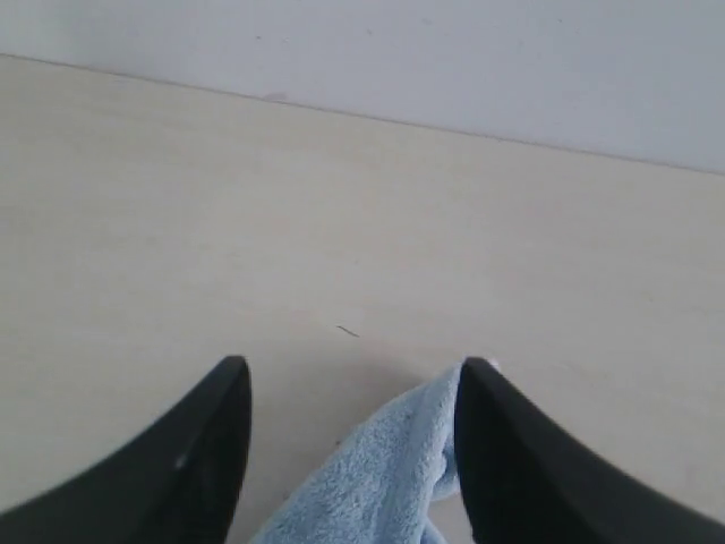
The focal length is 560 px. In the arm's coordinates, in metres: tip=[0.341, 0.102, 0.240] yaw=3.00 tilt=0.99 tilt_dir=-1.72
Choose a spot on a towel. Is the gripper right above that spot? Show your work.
Towel: pixel (370, 493)
Going straight down, the gripper lands: below the image
Offset right in the image ≈ 0.016 m
Offset up in the image ≈ 0.038 m
Image right, in the arm's axes = (cos(yaw), sin(yaw)) = (cos(3.00), sin(3.00)) = (-0.990, 0.141)
Image up, in the arm's axes = (-sin(yaw), cos(yaw)) = (-0.141, -0.990)
Move = offset right × image right + offset up × image up = 0.016 × (-0.990, 0.141) + 0.038 × (-0.141, -0.990) = (-0.021, -0.035) m
New position = tip + move = (0.341, 0.102) + (-0.021, -0.035) = (0.320, 0.067) m
Distance to move = √((-0.021)² + (-0.035)²) = 0.041 m
Lined up (within 0.02 m)? 0.041 ≥ 0.02, so no
